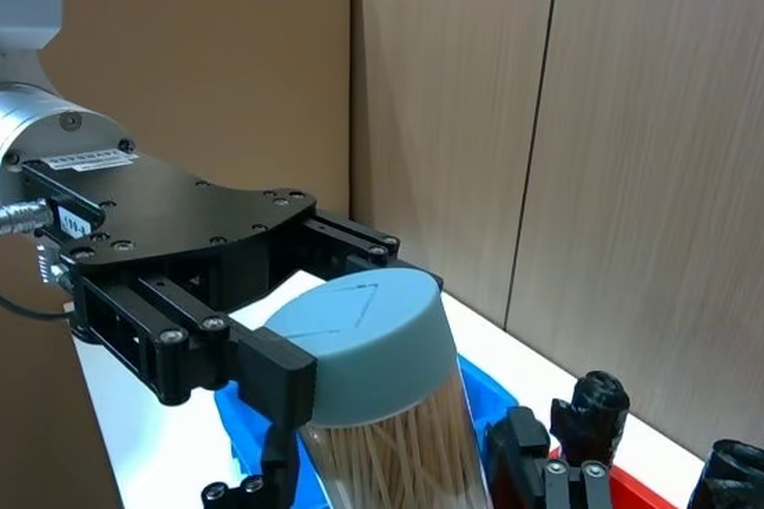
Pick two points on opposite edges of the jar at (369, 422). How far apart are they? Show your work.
Physical size ≈ 4.7 cm
Endpoints: (304, 441), (466, 396)
Size in pixels = sqrt((466 - 304)^2 + (441 - 396)^2) = 168 px
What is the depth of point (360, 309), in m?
0.147
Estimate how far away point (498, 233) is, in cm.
70.5
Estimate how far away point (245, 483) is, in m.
0.140
